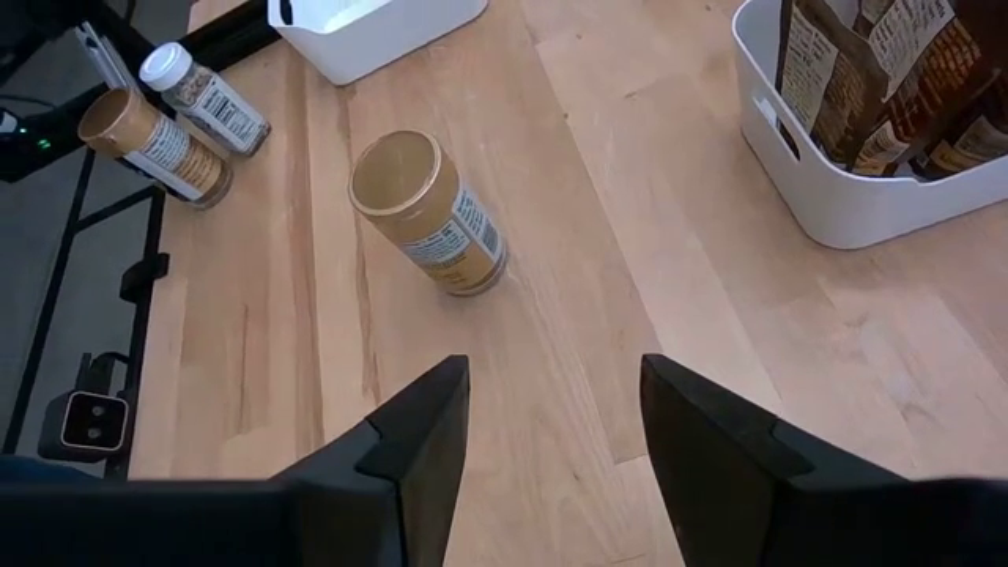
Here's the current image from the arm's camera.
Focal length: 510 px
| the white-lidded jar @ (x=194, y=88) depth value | 45.1 cm |
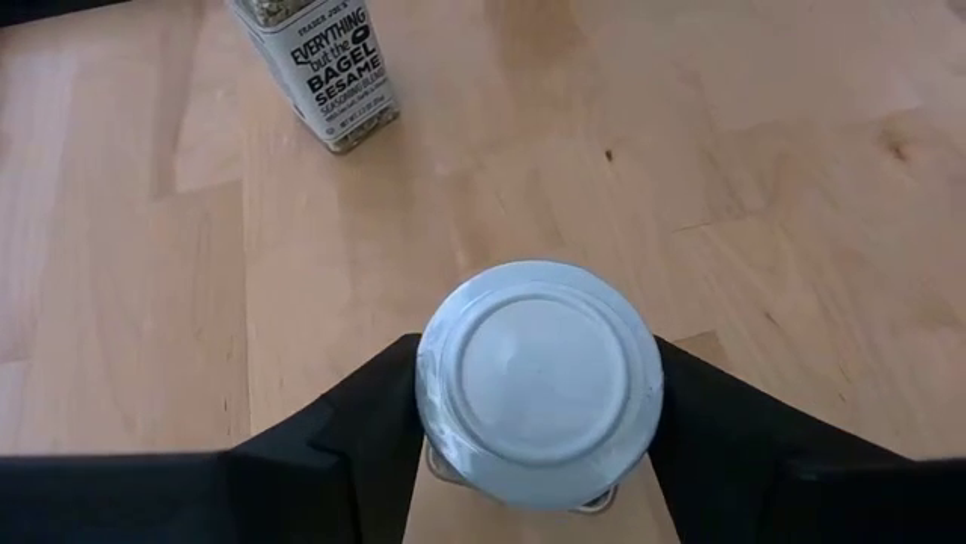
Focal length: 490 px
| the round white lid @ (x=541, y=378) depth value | 8.5 cm |
